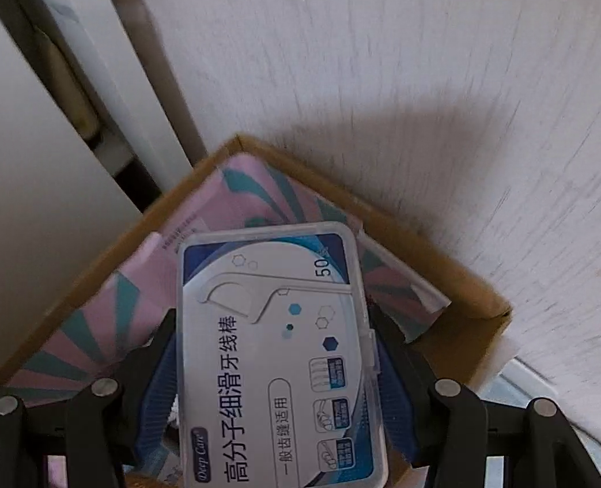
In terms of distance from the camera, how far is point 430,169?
116 mm

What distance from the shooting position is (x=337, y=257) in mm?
103

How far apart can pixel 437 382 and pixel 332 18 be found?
106mm

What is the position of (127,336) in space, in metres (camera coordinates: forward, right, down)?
(0.182, -0.099, 0.055)

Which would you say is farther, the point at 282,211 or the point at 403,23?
the point at 282,211

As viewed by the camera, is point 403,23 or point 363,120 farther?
point 363,120

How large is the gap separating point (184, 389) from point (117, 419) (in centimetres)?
2.0

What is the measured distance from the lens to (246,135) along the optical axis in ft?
0.555

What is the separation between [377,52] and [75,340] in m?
0.183

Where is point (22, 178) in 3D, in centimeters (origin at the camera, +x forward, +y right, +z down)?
(16.4, -16.8, -3.9)

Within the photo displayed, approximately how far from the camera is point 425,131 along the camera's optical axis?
104 millimetres

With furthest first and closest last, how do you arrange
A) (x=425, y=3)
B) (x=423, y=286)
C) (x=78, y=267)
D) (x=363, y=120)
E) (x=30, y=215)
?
(x=78, y=267)
(x=30, y=215)
(x=423, y=286)
(x=363, y=120)
(x=425, y=3)

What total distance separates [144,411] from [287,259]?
0.190 ft

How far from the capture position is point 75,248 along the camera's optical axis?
0.230 meters

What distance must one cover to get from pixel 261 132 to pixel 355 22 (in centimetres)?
9.2

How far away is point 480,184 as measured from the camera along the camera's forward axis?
0.342ft

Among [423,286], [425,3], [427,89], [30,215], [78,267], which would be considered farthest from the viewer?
[78,267]

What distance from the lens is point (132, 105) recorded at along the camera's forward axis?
0.166 metres

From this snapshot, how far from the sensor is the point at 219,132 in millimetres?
200

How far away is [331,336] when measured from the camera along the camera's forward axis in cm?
9.0

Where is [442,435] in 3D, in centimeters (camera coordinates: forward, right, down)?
(6.9, 3.4, 4.4)

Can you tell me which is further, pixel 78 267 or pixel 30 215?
pixel 78 267

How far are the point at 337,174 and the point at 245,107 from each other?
5.5cm
